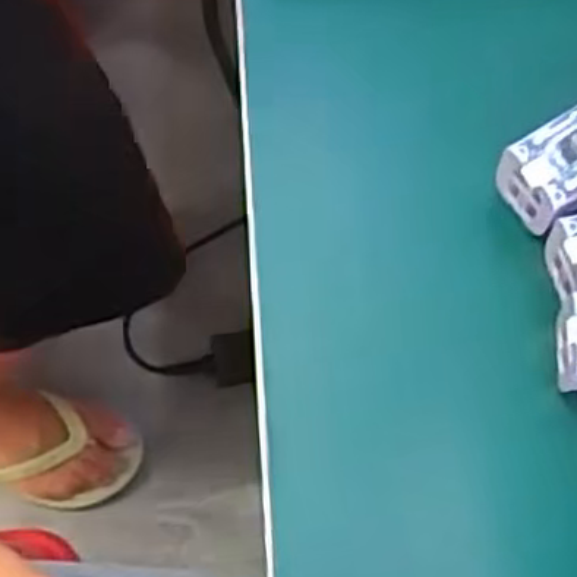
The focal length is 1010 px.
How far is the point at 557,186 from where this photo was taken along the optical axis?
0.322m

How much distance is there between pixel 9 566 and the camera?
303 millimetres

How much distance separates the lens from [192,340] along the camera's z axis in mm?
1093

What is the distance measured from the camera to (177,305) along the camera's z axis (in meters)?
1.101

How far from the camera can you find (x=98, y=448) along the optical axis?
3.410 feet

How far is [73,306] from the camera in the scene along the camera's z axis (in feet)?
2.186

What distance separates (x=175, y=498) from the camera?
1001 mm
